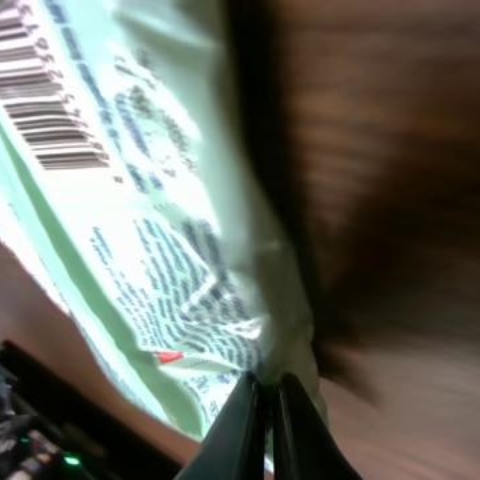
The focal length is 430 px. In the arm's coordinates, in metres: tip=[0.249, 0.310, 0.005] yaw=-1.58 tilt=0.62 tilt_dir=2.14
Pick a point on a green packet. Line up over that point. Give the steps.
Green packet: at (70, 94)
Spot straight below the gripper: (297, 351)
Offset right in the image: about -0.034 m
Offset up in the image: about 0.062 m
Image right, in the arm's axes = (cos(yaw), sin(yaw)) = (cos(-1.58), sin(-1.58)) = (-0.009, -1.000)
Image up, in the arm's axes = (-sin(yaw), cos(yaw)) = (1.000, -0.009)
Move = offset right * image right + offset up * image up = -0.034 * (-0.009, -1.000) + 0.062 * (1.000, -0.009) = (0.062, 0.033) m
Target = tip + move = (0.249, 0.310) + (0.062, 0.033) = (0.311, 0.343) m
Length of the move = sqrt(0.062^2 + 0.033^2) = 0.070 m
Lined up already (within 0.02 m)? 0.070 >= 0.02, so no
